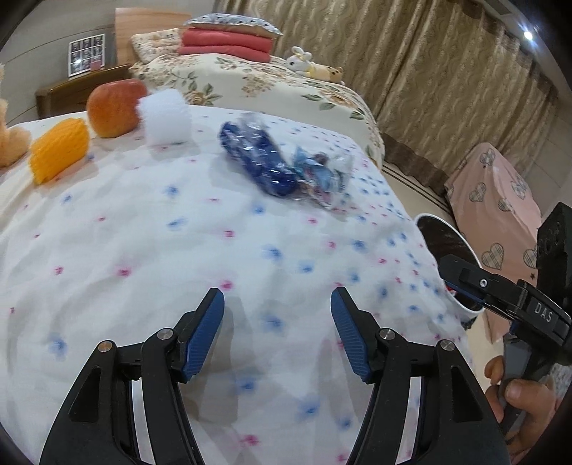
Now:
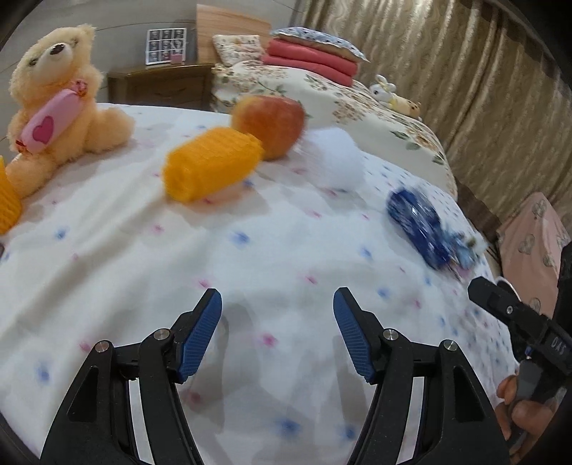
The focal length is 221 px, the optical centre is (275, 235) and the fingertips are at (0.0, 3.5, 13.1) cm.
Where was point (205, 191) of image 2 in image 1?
[50, 171]
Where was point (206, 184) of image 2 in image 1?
[47, 165]
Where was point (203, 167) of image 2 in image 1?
[41, 153]
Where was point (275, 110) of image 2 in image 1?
[109, 92]
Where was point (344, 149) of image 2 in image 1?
[161, 106]
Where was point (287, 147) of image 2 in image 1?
[126, 120]
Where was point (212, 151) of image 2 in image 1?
[47, 139]
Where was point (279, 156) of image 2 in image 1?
[124, 130]
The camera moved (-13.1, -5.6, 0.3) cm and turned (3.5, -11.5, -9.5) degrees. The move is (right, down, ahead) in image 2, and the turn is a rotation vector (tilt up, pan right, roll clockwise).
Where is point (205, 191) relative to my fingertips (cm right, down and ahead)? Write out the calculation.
Same point in image 1: (50, 171)
Lens distortion: too large to triangulate
Depth ≈ 16.8 cm
Right of the camera ≈ -5.6 cm
Down from the camera ≈ -3.5 cm
From the fingertips = (right, down, depth) − fingertips = (-5.6, -3.5, 16.8) − (0.0, 3.5, 13.1) = (-5.6, -7.0, 3.7) cm
Would the fingertips close on that exact spot? no
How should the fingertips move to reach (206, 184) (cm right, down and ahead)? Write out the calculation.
Same point in image 1: (47, 165)
Lens distortion: too large to triangulate
Depth ≈ 16.1 cm
Right of the camera ≈ -5.3 cm
Down from the camera ≈ -3.9 cm
From the fingertips = (right, down, depth) − fingertips = (-5.3, -3.9, 16.1) − (0.0, 3.5, 13.1) = (-5.3, -7.4, 3.0) cm
Would the fingertips close on that exact spot? no
